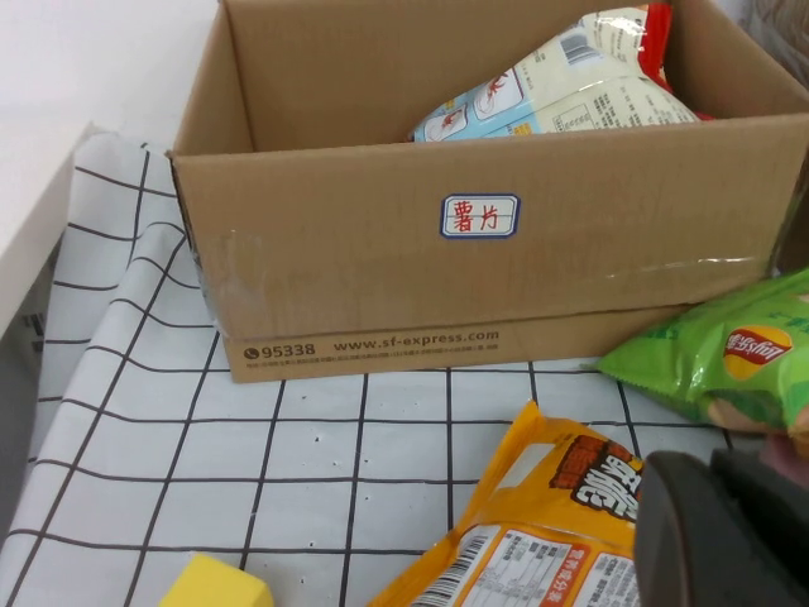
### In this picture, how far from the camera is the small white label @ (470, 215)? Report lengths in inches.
around 14.9 inches

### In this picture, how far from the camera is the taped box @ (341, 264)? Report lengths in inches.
around 15.5 inches

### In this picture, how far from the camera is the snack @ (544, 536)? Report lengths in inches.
around 11.2 inches

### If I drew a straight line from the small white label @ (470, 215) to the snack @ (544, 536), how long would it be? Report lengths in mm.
around 163 millimetres

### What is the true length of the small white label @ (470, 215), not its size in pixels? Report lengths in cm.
around 3.8 centimetres

